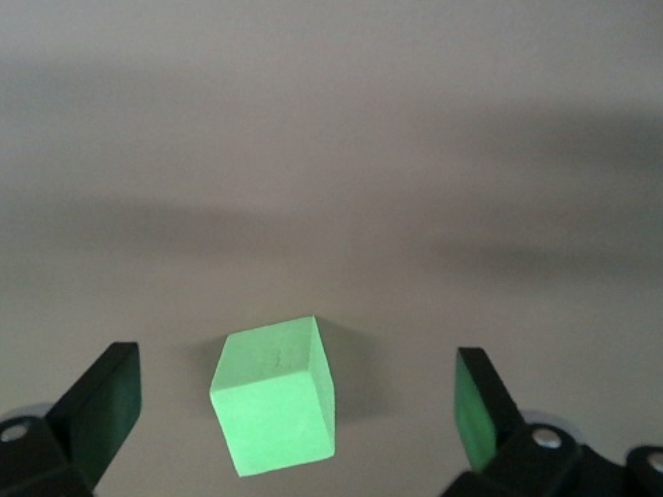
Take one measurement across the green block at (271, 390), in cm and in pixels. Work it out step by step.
Actual size: about 8.3 cm
Edges: (257, 327), (288, 466)
Size in pixels = sqrt((288 - 257)^2 + (466 - 327)^2) = 142 px
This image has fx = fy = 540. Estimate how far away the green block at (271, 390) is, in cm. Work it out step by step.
Distance from the camera = focal length * actual size / size in pixels = 540 * 8.3 / 142 = 31.6 cm
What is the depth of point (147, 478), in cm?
39.7
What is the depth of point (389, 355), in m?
0.36
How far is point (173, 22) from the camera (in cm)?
29.5
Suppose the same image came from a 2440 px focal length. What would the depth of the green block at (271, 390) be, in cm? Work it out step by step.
Distance from the camera = focal length * actual size / size in pixels = 2440 * 8.3 / 142 = 142.6 cm
